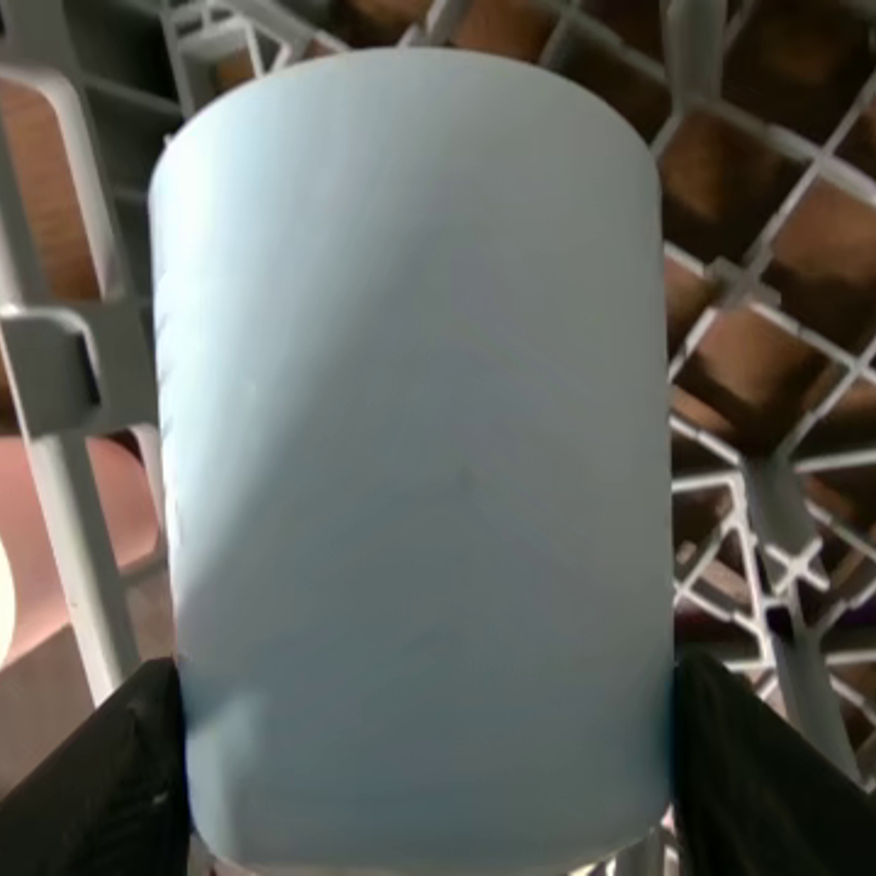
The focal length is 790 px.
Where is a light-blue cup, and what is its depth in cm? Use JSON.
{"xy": [414, 461], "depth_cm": 7.5}
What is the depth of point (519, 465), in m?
0.077
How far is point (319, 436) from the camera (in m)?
0.076
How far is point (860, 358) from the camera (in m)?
0.201
